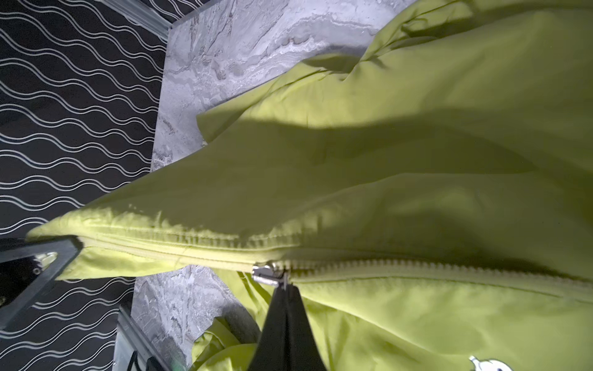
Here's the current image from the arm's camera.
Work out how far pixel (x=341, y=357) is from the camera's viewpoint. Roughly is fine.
Roughly 19cm.
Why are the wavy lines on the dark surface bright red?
The wavy lines on the dark surface are actually white or pale grey, not red.
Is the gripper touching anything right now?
Yes, the dark gripper finger at the bottom appears to be touching the small metal zipper slider, and another at the left is at the end of the fabric.
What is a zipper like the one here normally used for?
A zipper is normally used to fasten and unfasten two edges of fabric.
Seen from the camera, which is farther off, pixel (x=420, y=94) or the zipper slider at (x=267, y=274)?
Pixel (x=420, y=94).
